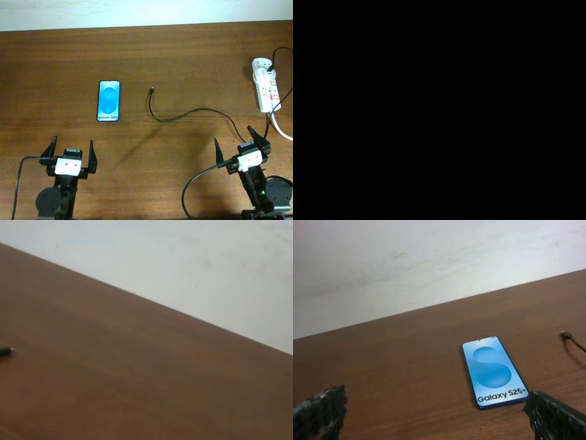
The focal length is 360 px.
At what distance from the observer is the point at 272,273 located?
0.571 m

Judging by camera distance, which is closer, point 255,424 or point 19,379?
point 19,379

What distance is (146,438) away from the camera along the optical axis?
0.352 m

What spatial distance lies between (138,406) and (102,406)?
0.133 ft

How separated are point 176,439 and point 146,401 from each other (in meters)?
0.059

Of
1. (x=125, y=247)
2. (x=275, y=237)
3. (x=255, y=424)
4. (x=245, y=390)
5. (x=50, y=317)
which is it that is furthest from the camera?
(x=125, y=247)

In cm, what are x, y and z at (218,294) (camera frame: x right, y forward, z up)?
(12.4, 61.2, 6.1)

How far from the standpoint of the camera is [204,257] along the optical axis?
59.6cm

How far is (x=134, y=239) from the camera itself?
2.040 feet

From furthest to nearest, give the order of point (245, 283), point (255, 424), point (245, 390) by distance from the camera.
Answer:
point (245, 283) > point (245, 390) > point (255, 424)

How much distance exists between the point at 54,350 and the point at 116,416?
0.125 metres

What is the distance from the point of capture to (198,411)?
1.345ft

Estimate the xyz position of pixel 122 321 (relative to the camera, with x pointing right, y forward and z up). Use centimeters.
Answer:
(-3.6, 55.3, 1.2)

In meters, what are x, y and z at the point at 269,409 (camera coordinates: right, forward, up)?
(0.157, 0.450, -0.101)

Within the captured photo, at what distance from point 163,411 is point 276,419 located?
150 millimetres

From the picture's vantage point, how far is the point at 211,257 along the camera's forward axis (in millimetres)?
593

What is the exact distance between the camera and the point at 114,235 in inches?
24.81

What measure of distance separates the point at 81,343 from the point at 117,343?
50mm

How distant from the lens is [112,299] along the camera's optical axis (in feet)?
2.008

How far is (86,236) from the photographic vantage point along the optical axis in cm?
64.7

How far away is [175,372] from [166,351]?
0.051 m
